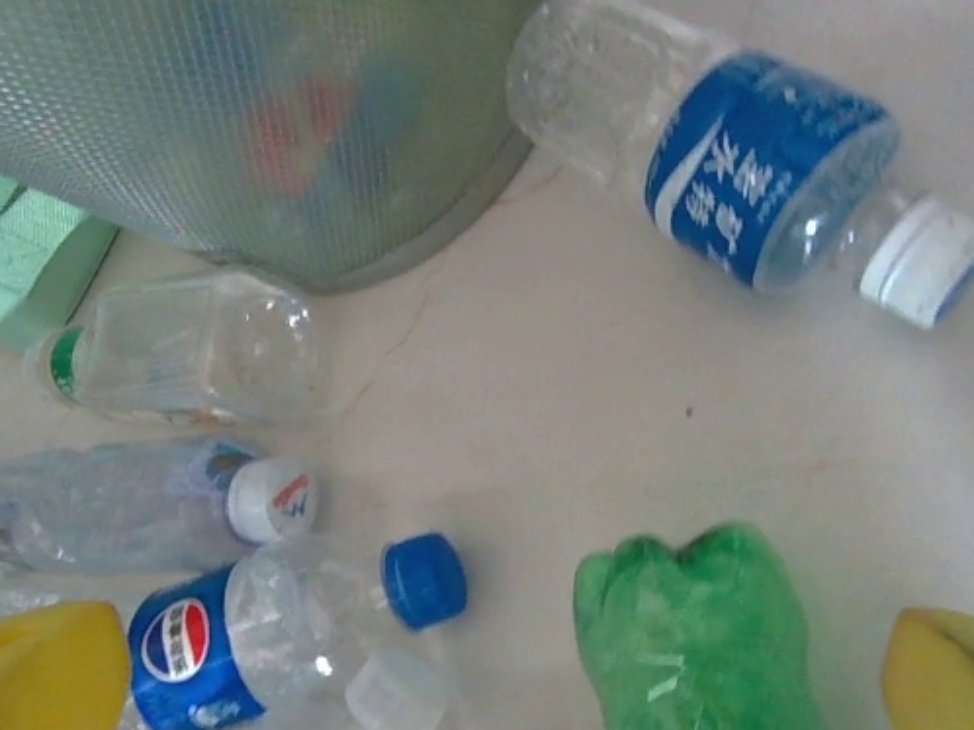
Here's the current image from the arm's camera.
**Question:** Would it be false to say the blue cap near (423, 572) is to the left of the green bottle near (691, 633) from the camera's view?
(A) no
(B) yes
**Answer:** A

**Question:** If the arm must approach the white cap near (935, 251) from the side without crossing over the blue-labelled bottle near (753, 157) in the image, should it come from the right or left?
(A) left
(B) right
**Answer:** B

**Question:** If this image were shown on a transparent display and viewed from its back, is the blue cap near (423, 572) to the right or left of the white cap near (935, 251)?
(A) left
(B) right
**Answer:** B

**Question:** Trimming the image upward from its lower edge, which of the blue cap near (423, 572) or the white cap near (935, 251) is the last to be trimmed off?
(A) the blue cap
(B) the white cap
**Answer:** B

**Question:** Sliding the green bottle near (691, 633) straight sideways out of the frame, which way is the longer trip, left or right?
(A) left
(B) right
**Answer:** A

